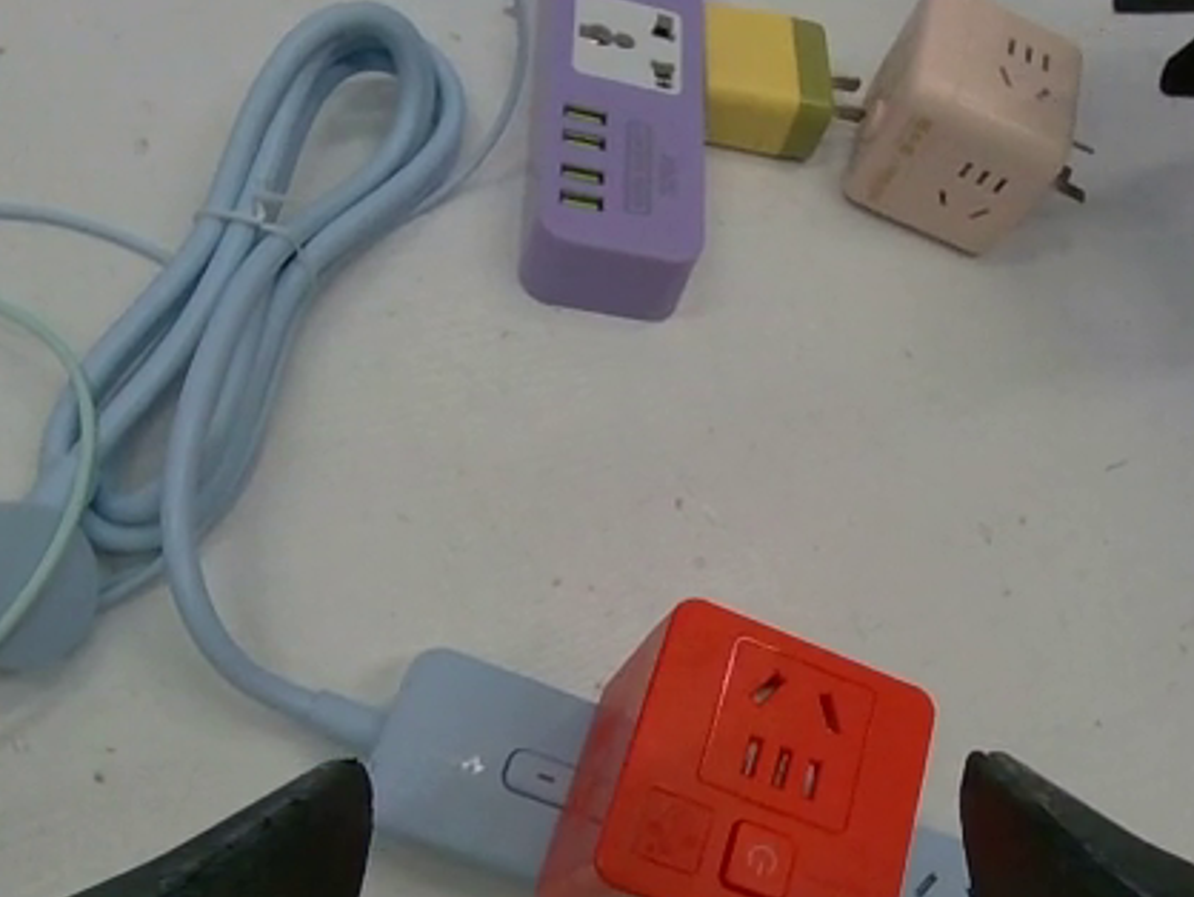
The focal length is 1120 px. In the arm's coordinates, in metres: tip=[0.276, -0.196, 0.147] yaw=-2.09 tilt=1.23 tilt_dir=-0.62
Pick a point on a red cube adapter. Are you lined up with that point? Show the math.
Red cube adapter: pixel (741, 815)
Going straight down, the gripper lands at: (587, 841)
Gap right in the picture ≈ 0.028 m
Gap up in the picture ≈ 0.006 m
Picture right, in the arm's axes = (cos(yaw), sin(yaw)) = (cos(-2.09), sin(-2.09)) = (-0.496, -0.868)
Picture up, in the arm's axes = (-sin(yaw), cos(yaw)) = (0.868, -0.496)
Move = gap right × picture right + gap up × picture up = 0.028 × (-0.496, -0.868) + 0.006 × (0.868, -0.496) = (-0.009, -0.027) m
Goal = tip + move = (0.276, -0.196) + (-0.009, -0.027) = (0.267, -0.223) m
Length of the move = √((-0.009)² + (-0.027)²) = 0.028 m
Lined up (within 0.02 m)? 0.028 ≥ 0.02, so no
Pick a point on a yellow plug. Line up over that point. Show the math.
Yellow plug: pixel (772, 87)
Going straight down, the gripper lands at: (587, 841)
Gap right in the picture ≈ 0.057 m
Gap up in the picture ≈ 0.250 m
Picture right, in the arm's axes = (cos(yaw), sin(yaw)) = (cos(-2.09), sin(-2.09)) = (-0.496, -0.868)
Picture up, in the arm's axes = (-sin(yaw), cos(yaw)) = (0.868, -0.496)
Move = gap right × picture right + gap up × picture up = 0.057 × (-0.496, -0.868) + 0.250 × (0.868, -0.496) = (0.189, -0.173) m
Goal = tip + move = (0.276, -0.196) + (0.189, -0.173) = (0.465, -0.369) m
Length of the move = √(0.189² + (-0.173)²) = 0.256 m
Already lined up (within 0.02 m)? 0.256 ≥ 0.02, so no
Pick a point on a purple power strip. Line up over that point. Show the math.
Purple power strip: pixel (612, 244)
Going straight down, the gripper lands at: (587, 841)
Gap right in the picture ≈ 0.007 m
Gap up in the picture ≈ 0.172 m
Picture right, in the arm's axes = (cos(yaw), sin(yaw)) = (cos(-2.09), sin(-2.09)) = (-0.496, -0.868)
Picture up, in the arm's axes = (-sin(yaw), cos(yaw)) = (0.868, -0.496)
Move = gap right × picture right + gap up × picture up = 0.007 × (-0.496, -0.868) + 0.172 × (0.868, -0.496) = (0.146, -0.091) m
Goal = tip + move = (0.276, -0.196) + (0.146, -0.091) = (0.422, -0.287) m
Length of the move = √(0.146² + (-0.091)²) = 0.172 m
Already lined up (within 0.02 m)? 0.172 ≥ 0.02, so no
